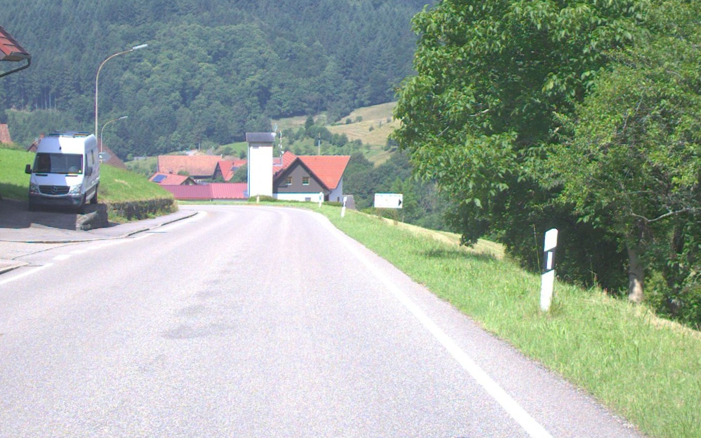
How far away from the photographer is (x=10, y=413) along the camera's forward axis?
11421 mm

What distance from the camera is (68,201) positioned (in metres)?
60.1

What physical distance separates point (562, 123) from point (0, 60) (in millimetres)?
27611

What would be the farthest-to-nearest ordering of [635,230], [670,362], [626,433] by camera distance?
[635,230] → [670,362] → [626,433]

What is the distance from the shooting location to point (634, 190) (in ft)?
100

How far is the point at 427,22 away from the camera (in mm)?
33628

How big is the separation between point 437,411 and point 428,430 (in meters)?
0.81

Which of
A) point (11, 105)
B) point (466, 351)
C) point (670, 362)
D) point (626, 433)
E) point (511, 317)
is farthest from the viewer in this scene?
point (11, 105)

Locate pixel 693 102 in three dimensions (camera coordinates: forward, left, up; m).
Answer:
(26.31, -5.18, 1.74)

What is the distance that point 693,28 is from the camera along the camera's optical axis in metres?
26.9

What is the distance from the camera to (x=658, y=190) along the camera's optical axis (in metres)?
30.1

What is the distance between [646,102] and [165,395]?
15523 millimetres

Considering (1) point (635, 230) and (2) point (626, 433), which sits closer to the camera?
(2) point (626, 433)

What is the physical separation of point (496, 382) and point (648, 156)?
1654cm

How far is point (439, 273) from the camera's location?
28372 mm

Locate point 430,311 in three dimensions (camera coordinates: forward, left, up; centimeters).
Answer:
(2082, -96, -110)

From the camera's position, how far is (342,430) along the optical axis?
35.1 ft

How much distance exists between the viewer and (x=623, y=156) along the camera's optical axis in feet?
95.9

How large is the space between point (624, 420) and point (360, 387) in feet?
7.71

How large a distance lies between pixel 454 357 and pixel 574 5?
19.1 m

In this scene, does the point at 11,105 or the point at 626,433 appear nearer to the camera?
the point at 626,433

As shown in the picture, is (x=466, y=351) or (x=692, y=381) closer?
(x=692, y=381)

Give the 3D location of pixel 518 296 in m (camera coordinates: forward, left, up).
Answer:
(21.21, -2.05, -0.94)
